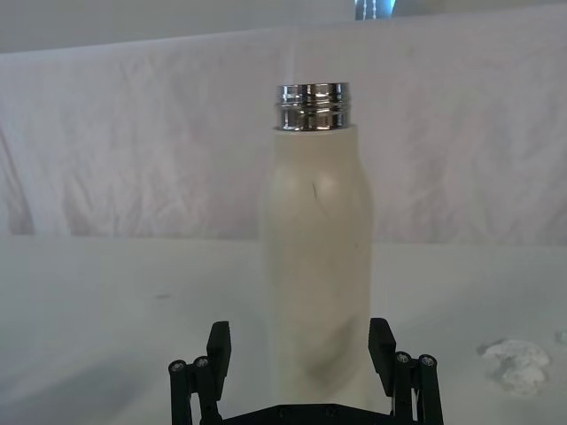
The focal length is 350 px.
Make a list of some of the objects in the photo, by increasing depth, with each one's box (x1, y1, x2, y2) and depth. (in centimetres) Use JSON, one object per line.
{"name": "cream metal bottle", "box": [262, 83, 373, 407], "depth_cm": 15.9}
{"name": "white cloth sheet", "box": [0, 236, 567, 425], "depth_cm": 36.5}
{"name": "white cloth sheet", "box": [0, 5, 567, 244], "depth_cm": 49.9}

